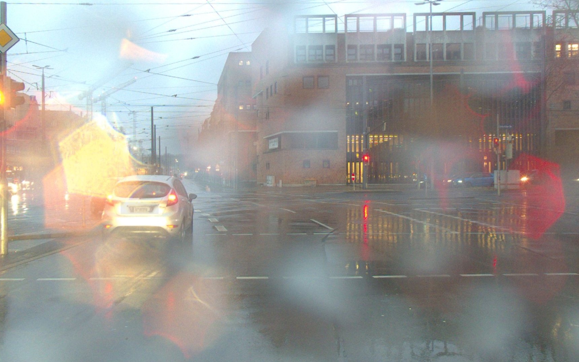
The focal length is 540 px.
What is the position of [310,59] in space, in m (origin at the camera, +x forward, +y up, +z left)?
(74.02, 15.92, -2.92)

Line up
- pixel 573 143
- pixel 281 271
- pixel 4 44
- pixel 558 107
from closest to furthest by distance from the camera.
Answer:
1. pixel 281 271
2. pixel 4 44
3. pixel 558 107
4. pixel 573 143

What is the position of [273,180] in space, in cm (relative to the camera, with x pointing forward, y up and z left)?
(7112, 8, 207)

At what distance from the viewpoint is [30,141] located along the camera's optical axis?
34.7 feet

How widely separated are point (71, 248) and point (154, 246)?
1760 millimetres

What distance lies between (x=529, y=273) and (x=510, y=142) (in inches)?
1438

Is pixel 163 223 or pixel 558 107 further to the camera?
pixel 558 107

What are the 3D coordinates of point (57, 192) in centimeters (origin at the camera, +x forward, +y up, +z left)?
(1057, -21, 453)

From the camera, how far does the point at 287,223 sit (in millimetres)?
68330

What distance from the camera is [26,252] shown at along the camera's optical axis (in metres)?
10.6

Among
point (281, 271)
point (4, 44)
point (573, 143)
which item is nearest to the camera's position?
point (281, 271)

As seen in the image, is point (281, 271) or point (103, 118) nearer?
point (281, 271)

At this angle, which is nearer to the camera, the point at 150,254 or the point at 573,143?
the point at 150,254

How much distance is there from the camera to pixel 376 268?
8.85 metres

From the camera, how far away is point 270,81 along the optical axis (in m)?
73.8

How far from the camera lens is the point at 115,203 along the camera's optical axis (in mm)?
10566

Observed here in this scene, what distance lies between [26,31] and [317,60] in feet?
190

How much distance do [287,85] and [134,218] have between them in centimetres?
5737

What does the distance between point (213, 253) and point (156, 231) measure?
47.0 inches

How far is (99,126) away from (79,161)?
78 centimetres

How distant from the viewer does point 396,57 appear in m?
69.4

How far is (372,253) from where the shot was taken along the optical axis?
10550 mm

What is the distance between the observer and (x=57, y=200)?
10.8 m
